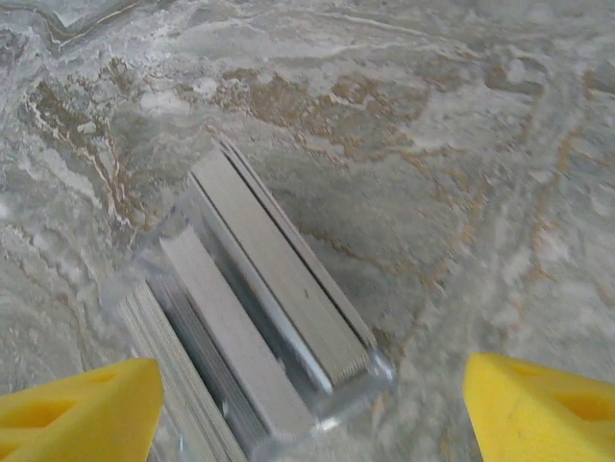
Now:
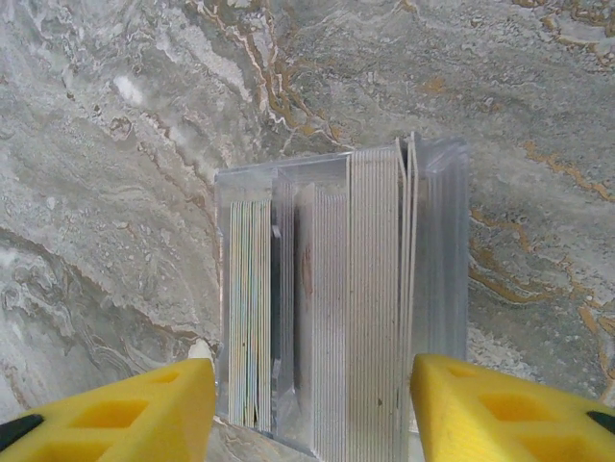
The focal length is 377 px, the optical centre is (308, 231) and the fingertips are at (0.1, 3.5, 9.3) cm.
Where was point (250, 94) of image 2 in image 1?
[100, 202]
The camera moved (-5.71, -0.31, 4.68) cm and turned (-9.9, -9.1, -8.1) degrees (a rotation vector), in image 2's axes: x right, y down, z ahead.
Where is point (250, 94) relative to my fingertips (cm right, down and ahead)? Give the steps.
In image 1: (100, 202)
Lens distortion: small
Corrected for the turn = (100, 202) rotated by (9.9, 9.1, 8.1) degrees = (177, 115)
Disparity in x = 177 − 250 = -73 px
Pixels from centre = 177 − 308 = -131 px
Depth = (focal length × move right − pixels from centre × move ahead) / disparity = (377 × (-5.71) − (-131) × 4.68) / (-73) = (-2152.67 − (-613.08)) / (-73) = -1539.59 / (-73) = 21.1 cm
Right of the camera = (x − centre x) × depth / focal length = (250 − 308) × 21.1 / 377 = -3.2 cm
Down from the camera = (y − centre y) × depth / focal length = (94 − 231) × 21.1 / 377 = -7.7 cm
Offset = (right, down, depth) − fingertips = (-3.2, -7.7, 21.1) − (0.1, 3.5, 9.3) = (-3.3, -11.2, 11.8) cm
Is that point where the fingertips would close? no
